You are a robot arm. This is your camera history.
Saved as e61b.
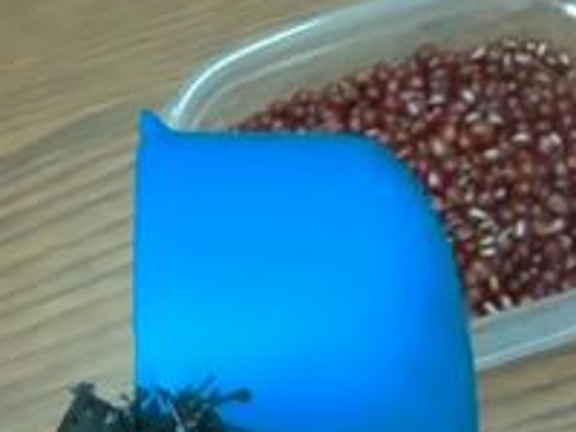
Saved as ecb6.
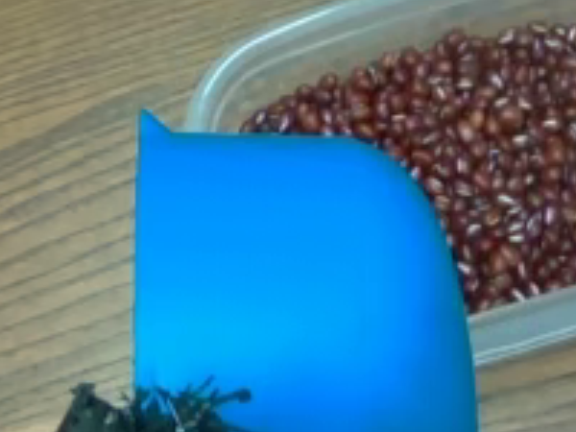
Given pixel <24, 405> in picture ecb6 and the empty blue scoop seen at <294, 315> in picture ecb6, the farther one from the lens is pixel <24, 405> in picture ecb6.
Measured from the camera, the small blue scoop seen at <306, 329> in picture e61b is 0.103 m away.
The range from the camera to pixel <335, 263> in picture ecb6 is 0.108 m.
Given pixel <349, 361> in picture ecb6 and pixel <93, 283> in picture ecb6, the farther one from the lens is pixel <93, 283> in picture ecb6.
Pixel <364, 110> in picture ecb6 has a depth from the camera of 0.320 m.
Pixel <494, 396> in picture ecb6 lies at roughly 0.340 m from the camera.
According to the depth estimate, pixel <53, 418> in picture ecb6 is 0.347 m from the camera.
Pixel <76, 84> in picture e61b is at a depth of 0.382 m.
